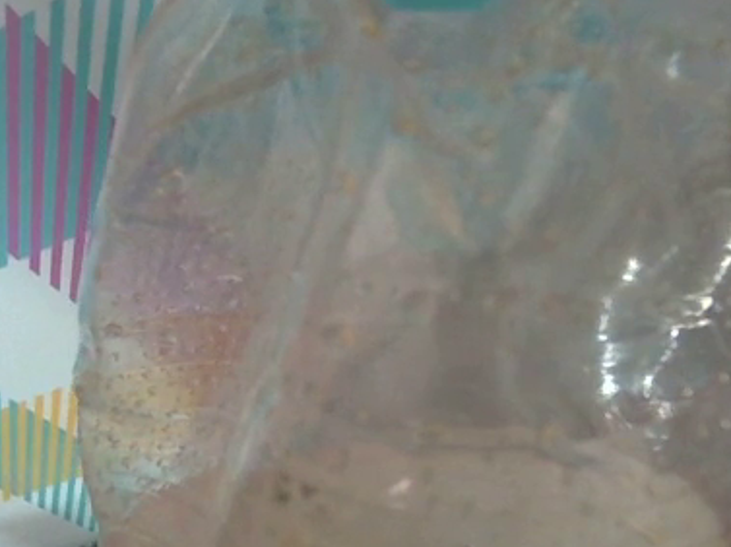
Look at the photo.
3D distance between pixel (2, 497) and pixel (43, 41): 14.3 inches
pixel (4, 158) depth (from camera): 11.9 inches
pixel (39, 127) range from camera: 11.5 inches
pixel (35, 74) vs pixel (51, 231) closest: pixel (35, 74)
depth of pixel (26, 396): 16.8 inches
